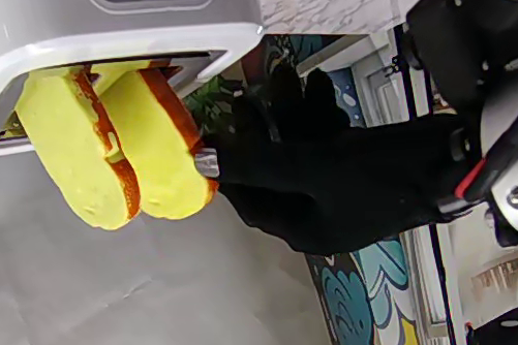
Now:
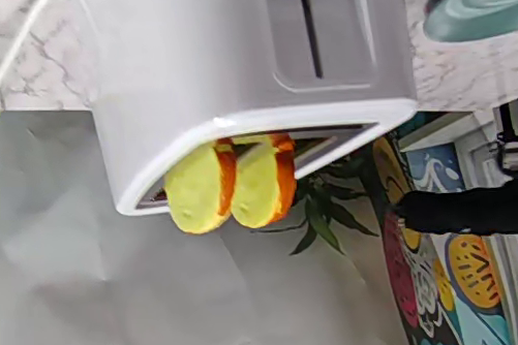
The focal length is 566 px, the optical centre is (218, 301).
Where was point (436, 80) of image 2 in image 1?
[324, 0]
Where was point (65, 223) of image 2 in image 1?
out of view
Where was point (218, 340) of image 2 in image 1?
[118, 281]
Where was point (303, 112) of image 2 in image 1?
[130, 38]
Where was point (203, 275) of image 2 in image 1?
hidden
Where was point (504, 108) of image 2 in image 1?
[398, 31]
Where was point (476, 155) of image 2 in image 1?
[372, 80]
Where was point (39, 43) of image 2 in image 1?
out of view
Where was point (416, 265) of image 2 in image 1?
hidden
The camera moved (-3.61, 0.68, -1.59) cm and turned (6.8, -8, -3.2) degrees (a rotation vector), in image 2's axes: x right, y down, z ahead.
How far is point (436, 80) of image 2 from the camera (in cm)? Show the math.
Same point in image 1: (324, 0)
Lens distortion: small
With the camera's turn undone = (324, 0) rotated by (-6.8, 8, 3.2) degrees = (415, 80)
Disparity in x = 415 - 436 = -21 px
Pixels from centre = 415 - 218 = 197 px
Depth = (focal length · move right - pixels from centre · move ahead) / disparity = (566 · (-3.61) - 197 · (-1.59)) / (-21) = (-2043.26 - (-313.23)) / (-21) = -1730.03 / (-21) = 82.4 cm
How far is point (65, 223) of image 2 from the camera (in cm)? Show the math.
Same point in image 1: out of view, so can't triangulate
Depth by eye ≈ 96.7 cm
